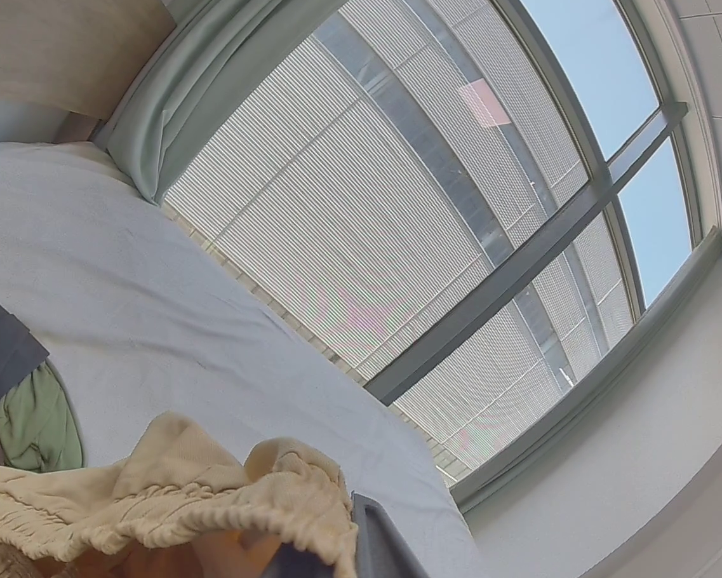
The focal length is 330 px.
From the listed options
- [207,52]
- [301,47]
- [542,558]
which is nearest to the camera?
[207,52]

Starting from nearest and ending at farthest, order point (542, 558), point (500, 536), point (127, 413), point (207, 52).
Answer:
point (127, 413) < point (207, 52) < point (542, 558) < point (500, 536)

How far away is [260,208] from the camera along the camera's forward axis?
1.200 meters

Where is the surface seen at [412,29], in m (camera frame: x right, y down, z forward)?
(0.212, -1.015, 1.113)

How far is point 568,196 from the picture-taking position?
1592 millimetres

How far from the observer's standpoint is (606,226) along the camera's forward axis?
5.330 feet

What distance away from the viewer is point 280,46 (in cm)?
90.9

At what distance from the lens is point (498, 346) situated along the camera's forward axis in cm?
163.8

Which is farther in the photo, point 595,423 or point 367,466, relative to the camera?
point 595,423

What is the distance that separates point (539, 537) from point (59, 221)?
7.993 ft

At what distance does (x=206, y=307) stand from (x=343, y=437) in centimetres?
52.4

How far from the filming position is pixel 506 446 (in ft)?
5.880

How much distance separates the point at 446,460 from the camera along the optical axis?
1.837m

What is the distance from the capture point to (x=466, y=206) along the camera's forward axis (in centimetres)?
144.9

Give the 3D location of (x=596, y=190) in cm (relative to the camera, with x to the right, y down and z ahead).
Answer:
(123.3, -53.8, 151.0)

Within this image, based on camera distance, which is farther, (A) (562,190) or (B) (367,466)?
(A) (562,190)

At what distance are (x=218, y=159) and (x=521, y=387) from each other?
6.282 feet

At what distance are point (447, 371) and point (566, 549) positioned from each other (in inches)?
49.25

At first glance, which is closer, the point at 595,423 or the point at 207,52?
the point at 207,52

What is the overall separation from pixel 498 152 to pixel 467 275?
594mm

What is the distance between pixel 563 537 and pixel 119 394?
2.162m

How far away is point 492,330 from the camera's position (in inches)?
62.69

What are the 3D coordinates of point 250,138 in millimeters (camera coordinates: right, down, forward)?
(-386, -549, 1099)
